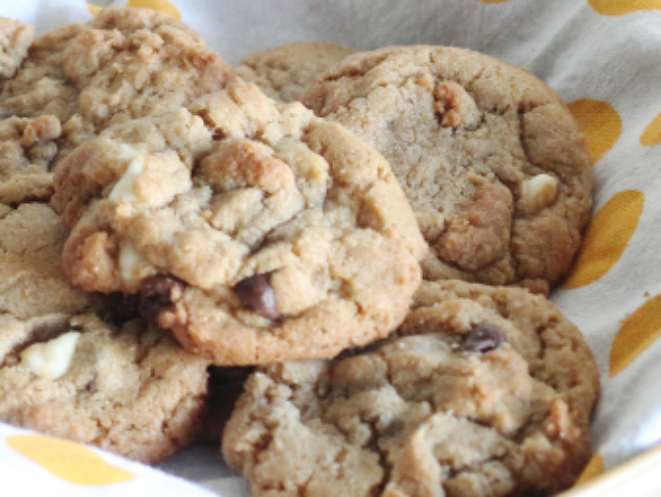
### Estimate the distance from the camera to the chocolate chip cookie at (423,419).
It's about 39.8 centimetres away.

